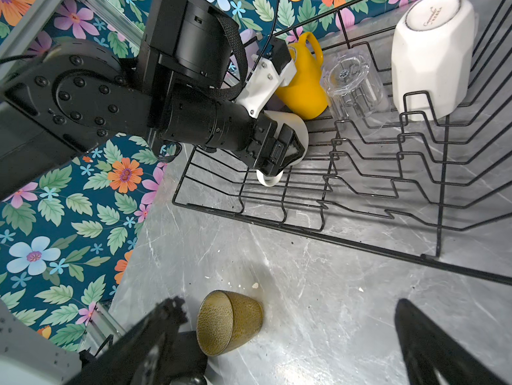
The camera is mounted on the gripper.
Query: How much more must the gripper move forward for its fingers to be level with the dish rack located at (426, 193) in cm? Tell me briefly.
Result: About 18.6 cm along the axis.
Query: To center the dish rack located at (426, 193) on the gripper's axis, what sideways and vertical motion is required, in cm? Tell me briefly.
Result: Move 18.8 cm right and 5.0 cm down.
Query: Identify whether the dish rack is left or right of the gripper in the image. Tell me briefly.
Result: Right, as far as I can tell.
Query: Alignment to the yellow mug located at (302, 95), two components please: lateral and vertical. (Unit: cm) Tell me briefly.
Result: 3.5 cm right and 4.8 cm up.
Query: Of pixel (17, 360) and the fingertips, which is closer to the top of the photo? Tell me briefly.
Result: The fingertips are closer to the top edge than pixel (17, 360).
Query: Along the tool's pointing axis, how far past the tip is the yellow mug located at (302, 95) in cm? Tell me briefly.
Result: Around 31.4 cm forward.
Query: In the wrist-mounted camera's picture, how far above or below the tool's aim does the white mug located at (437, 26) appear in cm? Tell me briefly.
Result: Approximately 11.9 cm up.
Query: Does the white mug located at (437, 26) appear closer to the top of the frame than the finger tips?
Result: Yes.
